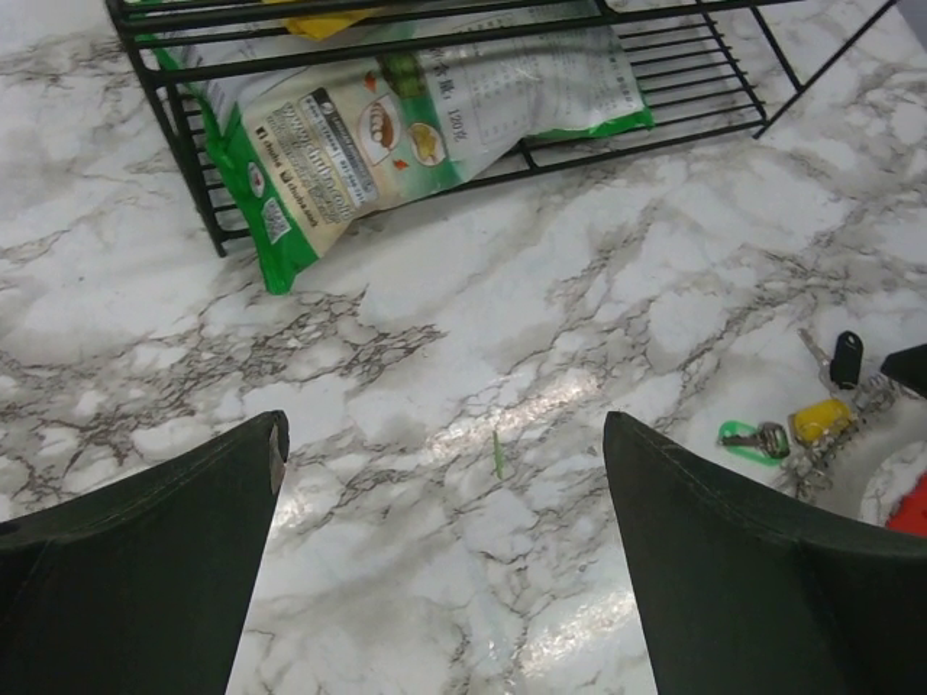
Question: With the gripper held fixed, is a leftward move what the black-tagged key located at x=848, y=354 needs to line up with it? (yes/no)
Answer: yes

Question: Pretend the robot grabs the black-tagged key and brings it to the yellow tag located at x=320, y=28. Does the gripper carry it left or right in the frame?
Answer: left

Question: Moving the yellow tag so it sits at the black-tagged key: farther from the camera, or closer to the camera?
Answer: farther

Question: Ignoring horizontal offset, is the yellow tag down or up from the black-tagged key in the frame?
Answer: up

